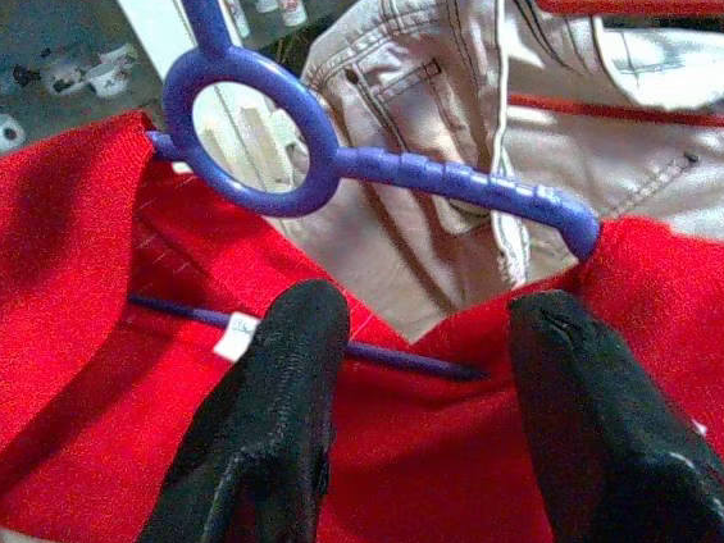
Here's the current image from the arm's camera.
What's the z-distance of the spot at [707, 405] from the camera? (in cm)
That's 10.0 centimetres.
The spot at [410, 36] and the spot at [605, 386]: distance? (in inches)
My estimate is 11.8 inches.
